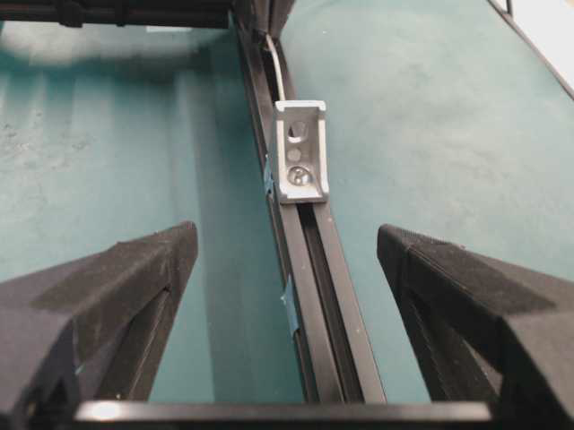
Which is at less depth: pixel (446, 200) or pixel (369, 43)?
pixel (446, 200)
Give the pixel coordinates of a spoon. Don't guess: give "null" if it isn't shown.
null
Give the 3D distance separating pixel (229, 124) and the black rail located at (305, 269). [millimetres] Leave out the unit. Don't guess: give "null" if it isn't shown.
132
